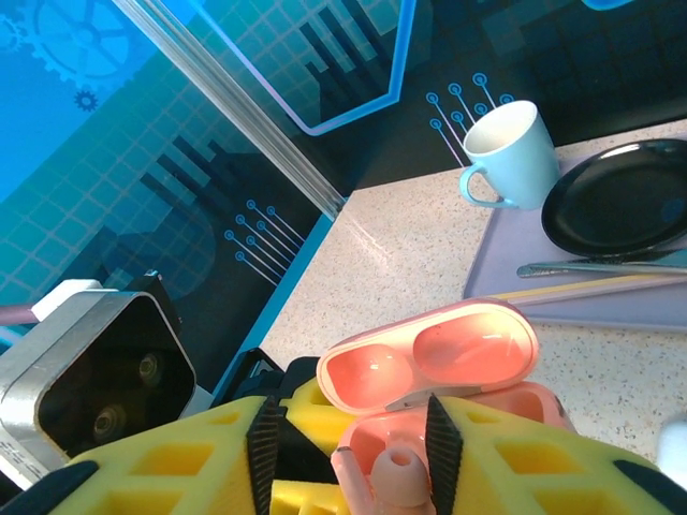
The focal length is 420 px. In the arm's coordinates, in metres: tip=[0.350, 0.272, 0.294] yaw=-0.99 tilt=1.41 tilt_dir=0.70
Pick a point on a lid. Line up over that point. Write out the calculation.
Lid: at (429, 359)
Where the gripper would land: (401, 453)
Offset right in the picture ≈ 0.015 m
Offset up in the picture ≈ 0.017 m
Picture right, in the arm's axes = (cos(yaw), sin(yaw)) = (cos(-0.99), sin(-0.99)) = (0.549, -0.836)
Picture up, in the arm's axes = (-sin(yaw), cos(yaw)) = (0.836, 0.549)
Move = offset right * picture right + offset up * picture up = 0.015 * (0.549, -0.836) + 0.017 * (0.836, 0.549) = (0.022, -0.003) m
Goal = tip + move = (0.350, 0.272) + (0.022, -0.003) = (0.372, 0.269) m
Length of the move = sqrt(0.022^2 + (-0.003)^2) = 0.022 m
Lined up before moving (within 0.02 m)? 0.022 >= 0.02, so no
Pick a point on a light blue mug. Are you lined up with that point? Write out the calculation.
Light blue mug: at (514, 156)
Where the gripper would land: (401, 453)
Offset right in the picture ≈ 0.078 m
Offset up in the picture ≈ 0.357 m
Picture right, in the arm's axes = (cos(yaw), sin(yaw)) = (cos(-0.99), sin(-0.99)) = (0.549, -0.836)
Picture up, in the arm's axes = (-sin(yaw), cos(yaw)) = (0.836, 0.549)
Move = offset right * picture right + offset up * picture up = 0.078 * (0.549, -0.836) + 0.357 * (0.836, 0.549) = (0.341, 0.131) m
Goal = tip + move = (0.350, 0.272) + (0.341, 0.131) = (0.691, 0.403) m
Length of the move = sqrt(0.341^2 + 0.131^2) = 0.365 m
Lined up (within 0.02 m)? 0.365 >= 0.02, so no
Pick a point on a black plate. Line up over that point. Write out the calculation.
Black plate: at (623, 197)
Where the gripper would land: (401, 453)
Offset right in the picture ≈ 0.140 m
Offset up in the picture ≈ 0.310 m
Picture right, in the arm's axes = (cos(yaw), sin(yaw)) = (cos(-0.99), sin(-0.99)) = (0.549, -0.836)
Picture up, in the arm's axes = (-sin(yaw), cos(yaw)) = (0.836, 0.549)
Move = offset right * picture right + offset up * picture up = 0.140 * (0.549, -0.836) + 0.310 * (0.836, 0.549) = (0.336, 0.053) m
Goal = tip + move = (0.350, 0.272) + (0.336, 0.053) = (0.686, 0.325) m
Length of the move = sqrt(0.336^2 + 0.053^2) = 0.340 m
Lined up before moving (within 0.02 m)? 0.340 >= 0.02, so no
